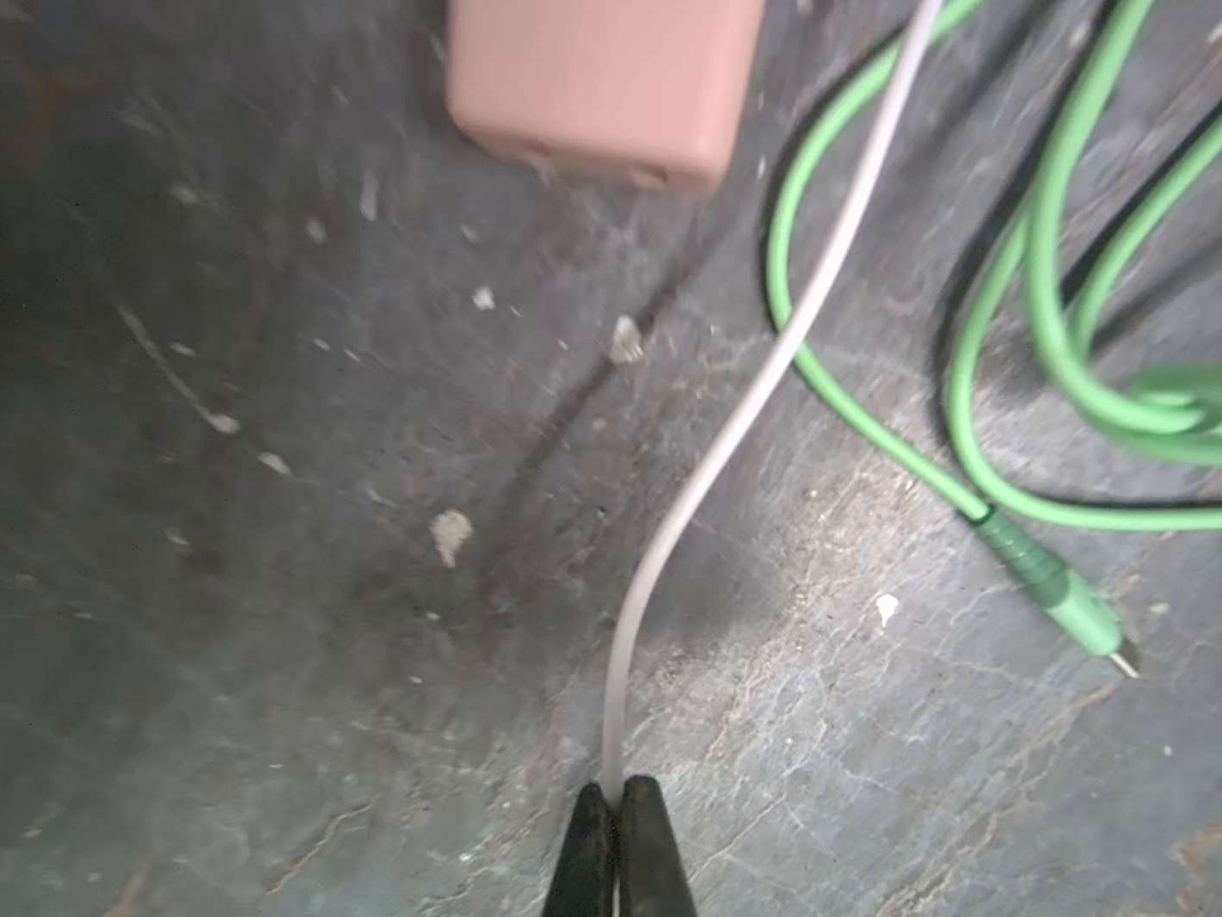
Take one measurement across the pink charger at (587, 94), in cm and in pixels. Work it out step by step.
True span ≈ 4.1 cm
Edge pixels: (446, 94), (746, 94)
Apparent span = 746 − 446 = 300 px
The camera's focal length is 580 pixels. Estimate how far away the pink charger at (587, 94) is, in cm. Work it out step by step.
Distance = focal length × true span / apparent span = 580 × 4.1 / 300 = 7.9 cm
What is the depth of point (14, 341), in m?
0.117
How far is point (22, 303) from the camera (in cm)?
11.5
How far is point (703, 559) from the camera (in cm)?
11.7
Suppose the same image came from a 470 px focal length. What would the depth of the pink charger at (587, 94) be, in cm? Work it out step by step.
Distance = focal length × true span / apparent span = 470 × 4.1 / 300 = 6.4 cm
